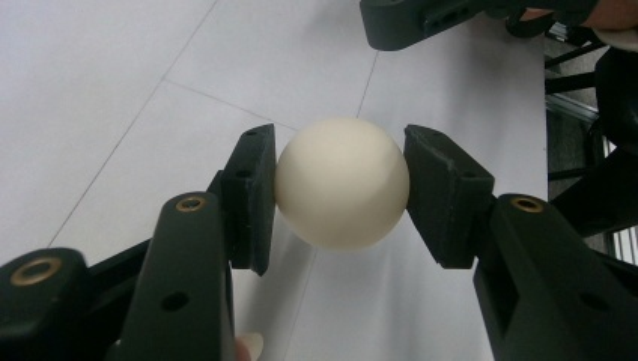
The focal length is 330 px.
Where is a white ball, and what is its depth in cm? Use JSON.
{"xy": [342, 176], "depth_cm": 7.5}
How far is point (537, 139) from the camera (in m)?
0.186
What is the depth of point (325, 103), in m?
0.167
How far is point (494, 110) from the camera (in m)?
0.188
